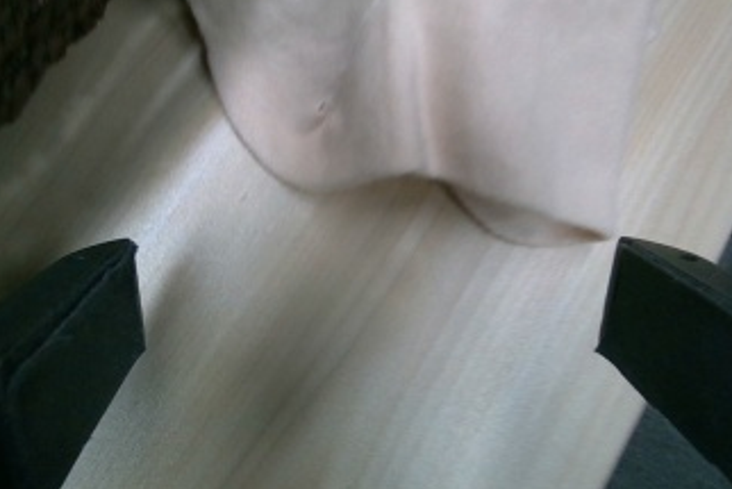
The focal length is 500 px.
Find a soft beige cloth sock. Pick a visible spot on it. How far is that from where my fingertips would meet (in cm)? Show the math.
Where the fingertips would meet: pixel (365, 258), depth ≈ 11.4 cm
Soft beige cloth sock: pixel (435, 64), depth ≈ 10.2 cm
Forward = object depth − fingertip depth = 10.2 − 11.4 = -1.2 cm
Right of the fingertips ≈ 1.4 cm
Down from the fingertips ≈ -4.1 cm
Straight-line distance = √(forward² + right² + down²) = √((-1.2)² + 1.4² + (-4.1)²) = 4.5 cm
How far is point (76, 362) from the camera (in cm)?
6.8
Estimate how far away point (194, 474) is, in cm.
11.7
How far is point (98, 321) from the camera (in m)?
0.074
